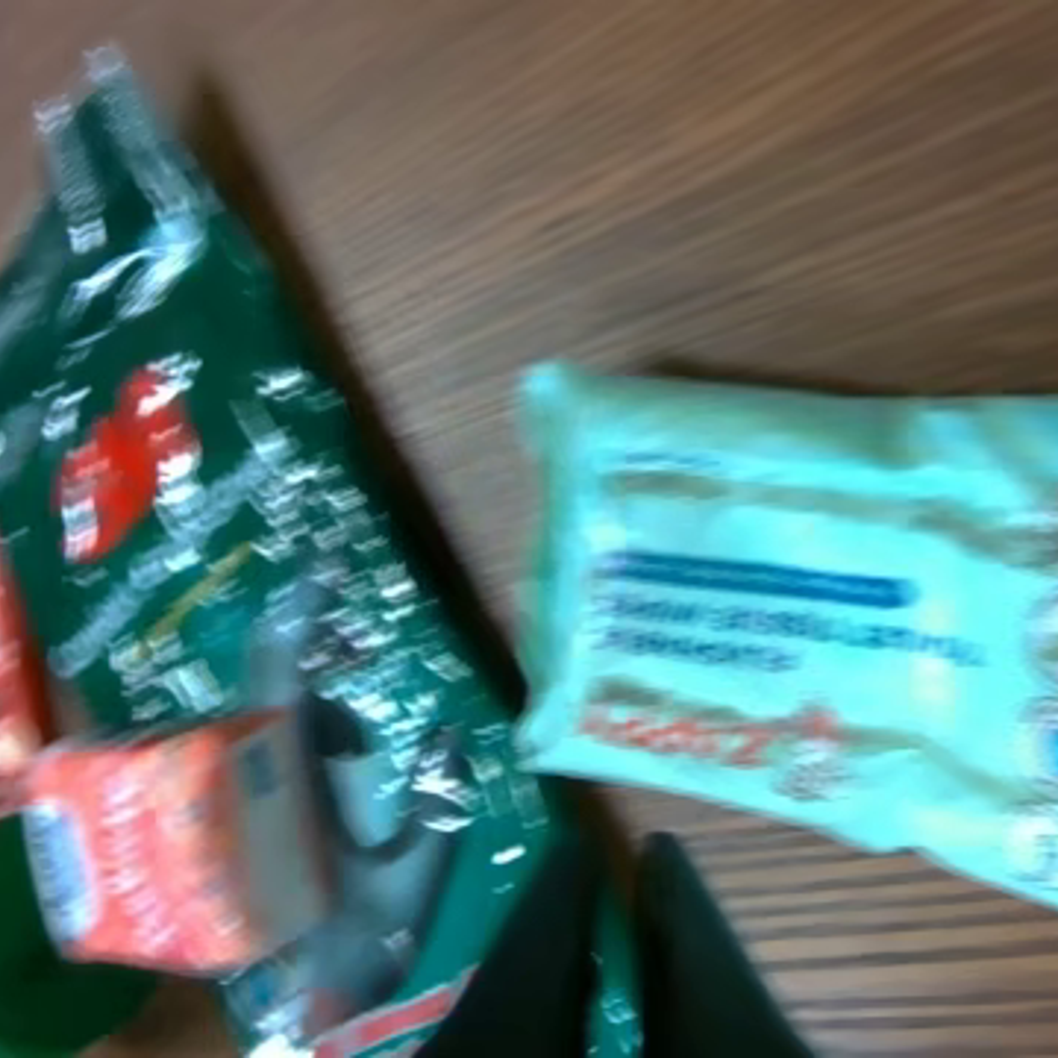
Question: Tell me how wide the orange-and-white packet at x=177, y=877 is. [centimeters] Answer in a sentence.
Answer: The true width of the orange-and-white packet at x=177, y=877 is 5.5 centimeters.

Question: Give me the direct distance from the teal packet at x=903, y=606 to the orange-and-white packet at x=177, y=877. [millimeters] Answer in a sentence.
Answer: The distance separating the teal packet at x=903, y=606 and the orange-and-white packet at x=177, y=877 is roughly 172 millimeters.

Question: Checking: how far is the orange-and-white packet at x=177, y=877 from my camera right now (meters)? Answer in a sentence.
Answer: Relative to the camera, the orange-and-white packet at x=177, y=877 sits at a depth of 0.213 meters.

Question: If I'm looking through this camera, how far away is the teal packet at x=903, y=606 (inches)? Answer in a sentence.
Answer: Along the camera's viewing axis, the teal packet at x=903, y=606 is 5.7 inches out.

